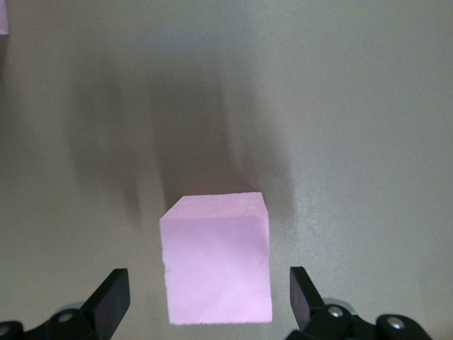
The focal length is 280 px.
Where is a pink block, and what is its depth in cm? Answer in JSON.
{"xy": [214, 235], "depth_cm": 14.4}
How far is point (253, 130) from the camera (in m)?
0.20
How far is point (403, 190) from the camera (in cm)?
19.4
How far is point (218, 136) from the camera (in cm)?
19.7
